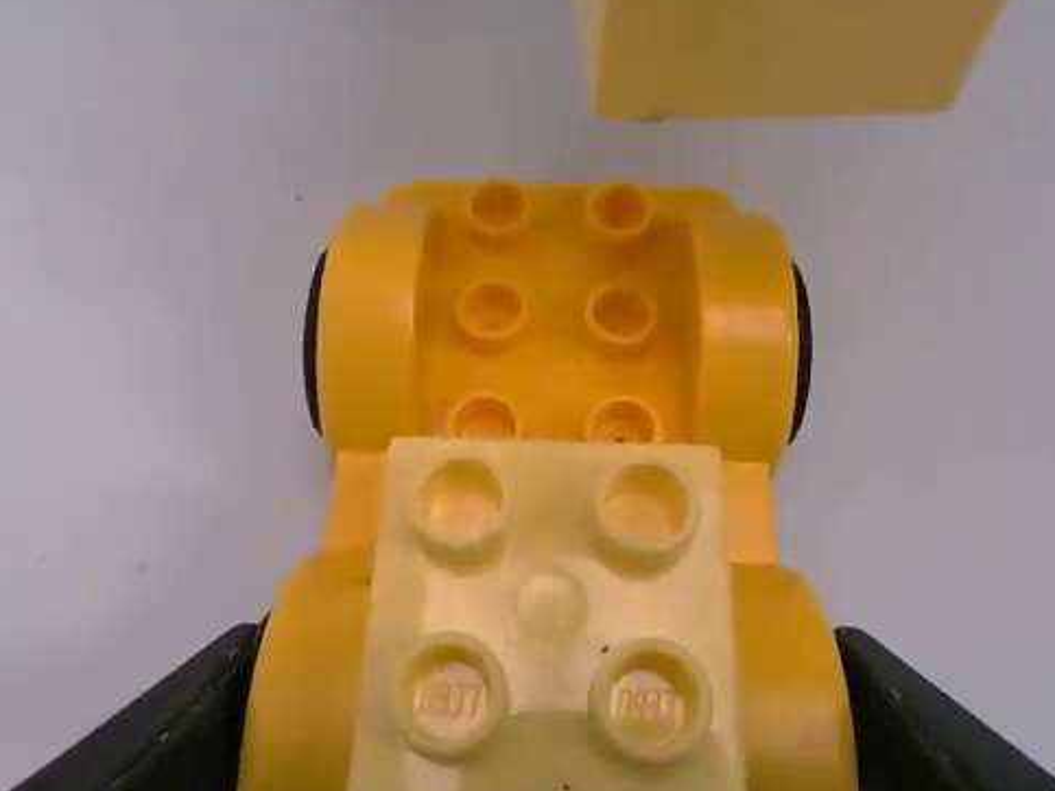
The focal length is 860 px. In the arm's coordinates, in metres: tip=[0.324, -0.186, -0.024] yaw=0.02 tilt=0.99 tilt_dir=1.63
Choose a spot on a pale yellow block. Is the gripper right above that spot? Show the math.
Pale yellow block: at (551, 586)
Spot straight below the gripper: (540, 676)
Gap right in the picture: about 0.003 m
Gap up in the picture: about 0.002 m
Picture right, in the arm's axes = (cos(yaw), sin(yaw)) = (cos(0.02), sin(0.02)) = (1.000, 0.020)
Picture up, in the arm's axes = (-sin(yaw), cos(yaw)) = (-0.020, 1.000)
Move = gap right * picture right + gap up * picture up = 0.003 * (1.000, 0.020) + 0.002 * (-0.020, 1.000) = (0.003, 0.002) m
Target = tip + move = (0.324, -0.186) + (0.003, 0.002) = (0.327, -0.184) m
Length of the move = sqrt(0.003^2 + 0.002^2) = 0.004 m
Lined up (within 0.02 m)? 0.004 < 0.02, so yes
